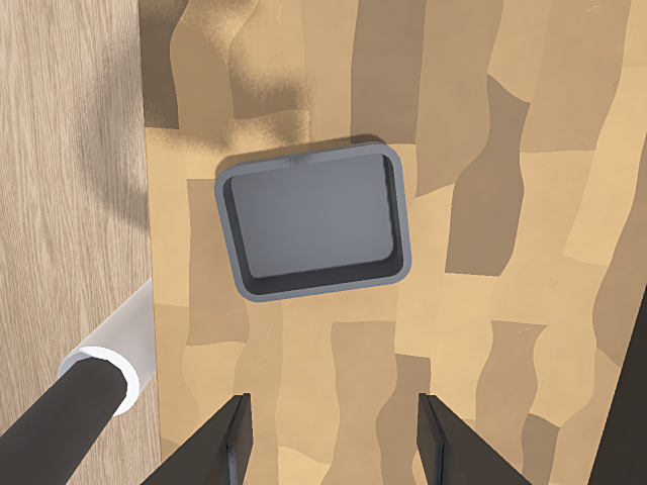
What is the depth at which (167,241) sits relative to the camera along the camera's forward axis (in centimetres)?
45.5

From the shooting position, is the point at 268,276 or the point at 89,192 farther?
the point at 89,192

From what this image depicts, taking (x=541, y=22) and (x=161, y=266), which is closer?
(x=541, y=22)

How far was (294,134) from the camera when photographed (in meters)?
0.423

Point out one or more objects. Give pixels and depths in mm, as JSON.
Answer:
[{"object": "tray", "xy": [315, 221], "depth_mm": 444}]

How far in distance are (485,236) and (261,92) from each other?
26.6 cm

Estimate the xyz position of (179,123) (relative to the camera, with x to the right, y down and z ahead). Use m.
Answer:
(-0.139, -0.114, 0.421)

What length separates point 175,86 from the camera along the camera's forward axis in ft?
1.350

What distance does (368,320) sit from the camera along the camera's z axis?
47.8 centimetres

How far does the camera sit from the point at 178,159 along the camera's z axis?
0.431 metres

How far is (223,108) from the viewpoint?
16.40 inches

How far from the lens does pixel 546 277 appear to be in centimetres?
46.1

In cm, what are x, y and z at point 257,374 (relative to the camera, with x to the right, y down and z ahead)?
(-7.5, 15.0, 49.9)

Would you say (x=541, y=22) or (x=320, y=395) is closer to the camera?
(x=541, y=22)

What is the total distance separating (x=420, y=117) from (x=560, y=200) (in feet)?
0.544

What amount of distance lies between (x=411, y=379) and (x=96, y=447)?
124.4 cm

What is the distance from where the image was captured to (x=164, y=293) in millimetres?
472

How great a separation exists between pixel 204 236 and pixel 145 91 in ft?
0.491
